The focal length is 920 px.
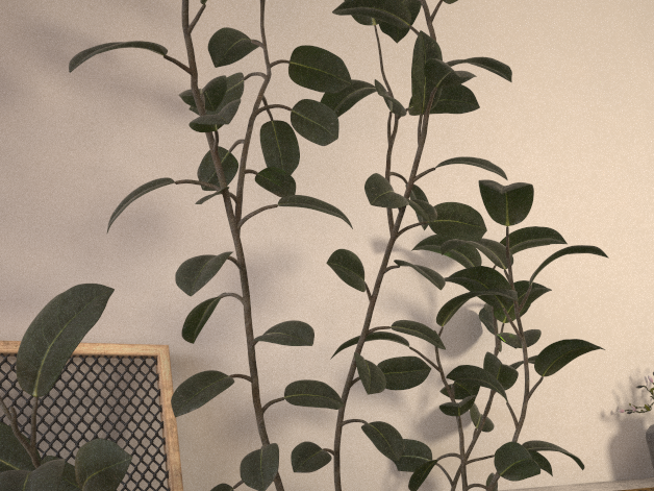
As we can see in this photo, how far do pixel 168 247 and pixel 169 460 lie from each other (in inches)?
22.5

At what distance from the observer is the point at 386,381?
2183mm

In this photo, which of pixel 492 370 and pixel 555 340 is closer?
pixel 492 370

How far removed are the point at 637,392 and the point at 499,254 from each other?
4.11ft

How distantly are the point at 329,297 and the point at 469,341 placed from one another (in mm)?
528

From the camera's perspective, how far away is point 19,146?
2.32 meters

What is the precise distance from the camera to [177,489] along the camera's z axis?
217 cm

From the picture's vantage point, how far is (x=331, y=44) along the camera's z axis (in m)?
2.88

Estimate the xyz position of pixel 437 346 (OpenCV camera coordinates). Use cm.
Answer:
(26, 24, 216)

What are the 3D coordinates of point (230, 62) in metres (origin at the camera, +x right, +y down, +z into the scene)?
(-0.24, -0.46, 2.43)

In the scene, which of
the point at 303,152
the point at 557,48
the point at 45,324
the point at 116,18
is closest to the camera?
the point at 45,324

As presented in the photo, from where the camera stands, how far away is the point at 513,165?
3179 millimetres

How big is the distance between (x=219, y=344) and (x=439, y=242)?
0.75 meters

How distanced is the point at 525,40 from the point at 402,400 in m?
1.42

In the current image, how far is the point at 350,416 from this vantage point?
264 centimetres

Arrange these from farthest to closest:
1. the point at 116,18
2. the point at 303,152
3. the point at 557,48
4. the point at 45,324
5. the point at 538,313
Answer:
the point at 557,48 → the point at 538,313 → the point at 303,152 → the point at 116,18 → the point at 45,324

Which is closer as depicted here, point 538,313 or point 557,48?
point 538,313

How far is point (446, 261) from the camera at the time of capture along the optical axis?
2.94m

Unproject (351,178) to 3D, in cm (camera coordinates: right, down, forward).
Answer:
(8, -20, 281)

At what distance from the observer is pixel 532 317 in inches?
121

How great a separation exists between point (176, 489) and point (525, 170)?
5.55ft

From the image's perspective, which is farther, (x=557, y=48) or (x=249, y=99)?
(x=557, y=48)

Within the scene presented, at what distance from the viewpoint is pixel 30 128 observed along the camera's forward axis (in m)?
2.35
